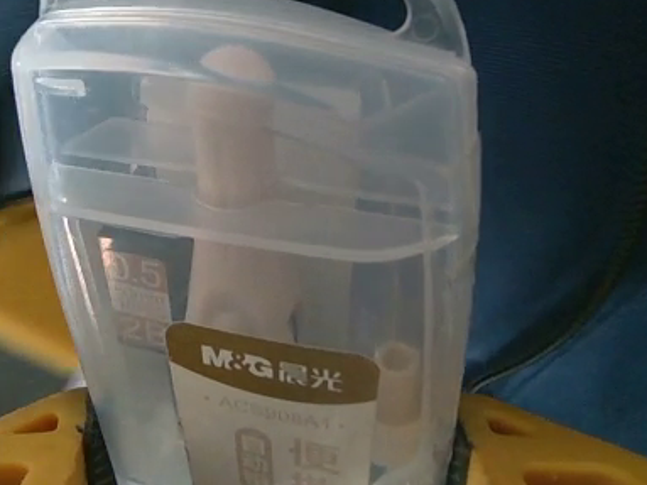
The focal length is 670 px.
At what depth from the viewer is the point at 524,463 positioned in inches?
2.94

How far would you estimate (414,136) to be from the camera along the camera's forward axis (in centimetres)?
6.9

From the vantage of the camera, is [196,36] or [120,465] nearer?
[196,36]

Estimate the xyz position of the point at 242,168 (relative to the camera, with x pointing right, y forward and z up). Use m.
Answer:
(-0.008, 0.067, 0.008)

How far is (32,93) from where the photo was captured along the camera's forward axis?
0.217ft

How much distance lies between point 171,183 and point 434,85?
0.095 feet

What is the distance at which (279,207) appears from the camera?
6.8 centimetres

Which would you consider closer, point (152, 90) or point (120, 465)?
point (152, 90)

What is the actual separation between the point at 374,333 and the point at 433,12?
0.035 metres

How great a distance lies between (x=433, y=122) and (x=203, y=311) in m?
0.031

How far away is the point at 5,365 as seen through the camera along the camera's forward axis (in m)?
0.143

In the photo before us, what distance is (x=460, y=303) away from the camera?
7.6 cm

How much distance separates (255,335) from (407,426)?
0.021 m

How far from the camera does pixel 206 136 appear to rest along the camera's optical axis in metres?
0.065

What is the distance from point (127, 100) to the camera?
65mm

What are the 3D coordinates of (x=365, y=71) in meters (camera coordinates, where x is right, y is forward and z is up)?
(0.004, 0.066, 0.017)
